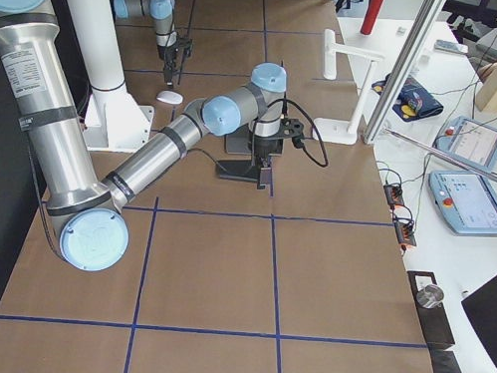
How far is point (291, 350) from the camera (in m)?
0.985
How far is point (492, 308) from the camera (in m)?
0.912
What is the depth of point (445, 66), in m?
1.950
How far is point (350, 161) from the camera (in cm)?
139.4
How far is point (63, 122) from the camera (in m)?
0.599
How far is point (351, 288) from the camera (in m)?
1.090
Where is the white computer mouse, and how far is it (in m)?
(167, 96), 1.580 m
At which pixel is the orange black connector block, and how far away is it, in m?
(402, 216), 1.362 m
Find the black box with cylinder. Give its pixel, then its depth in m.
(428, 295), 1.085 m
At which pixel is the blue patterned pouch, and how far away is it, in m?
(414, 100), 1.722 m
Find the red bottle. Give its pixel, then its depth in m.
(374, 5), 2.004 m
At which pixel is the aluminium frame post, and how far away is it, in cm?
(370, 136), 141.2 cm
